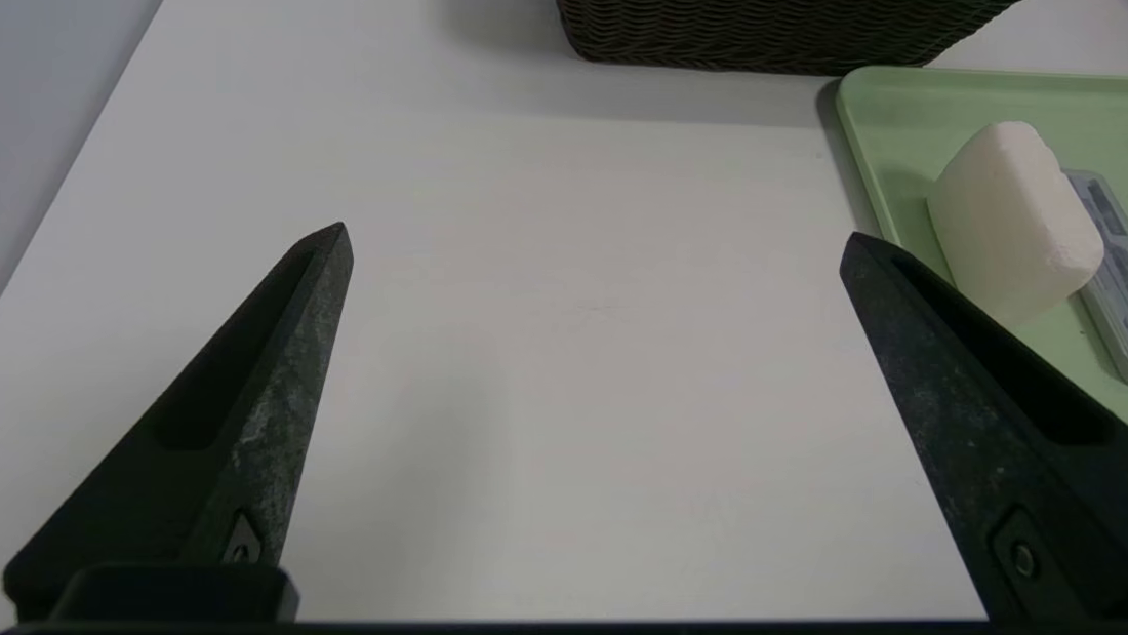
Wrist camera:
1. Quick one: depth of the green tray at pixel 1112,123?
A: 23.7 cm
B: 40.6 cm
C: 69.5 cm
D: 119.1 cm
B
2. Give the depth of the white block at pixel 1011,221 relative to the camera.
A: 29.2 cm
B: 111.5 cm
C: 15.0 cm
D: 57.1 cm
A
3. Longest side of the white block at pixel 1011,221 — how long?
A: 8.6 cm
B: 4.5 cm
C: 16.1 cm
A
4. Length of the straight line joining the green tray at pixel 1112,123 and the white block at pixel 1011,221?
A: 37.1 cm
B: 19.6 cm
B
